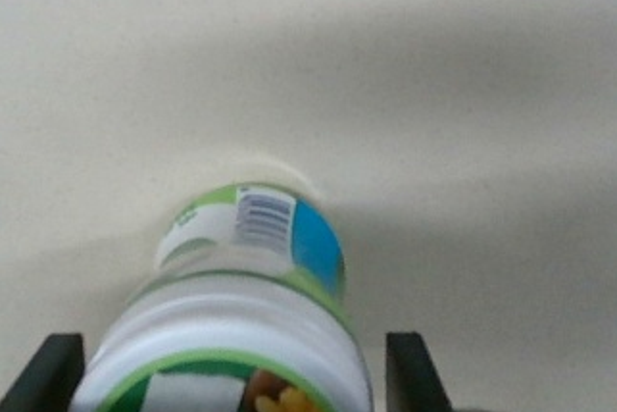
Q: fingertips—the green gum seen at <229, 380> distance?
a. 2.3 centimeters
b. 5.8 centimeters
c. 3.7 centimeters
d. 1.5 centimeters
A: c. 3.7 centimeters
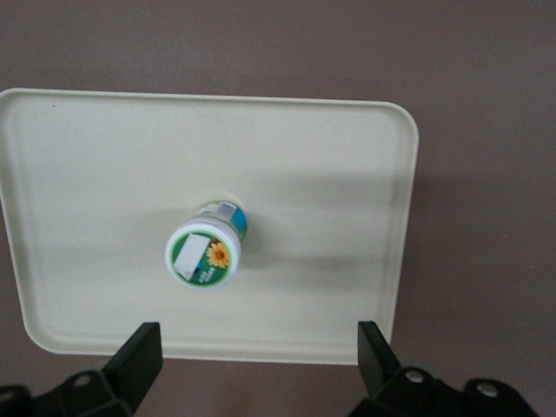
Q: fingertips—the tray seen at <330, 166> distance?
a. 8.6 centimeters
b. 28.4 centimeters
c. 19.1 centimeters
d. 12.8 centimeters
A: c. 19.1 centimeters
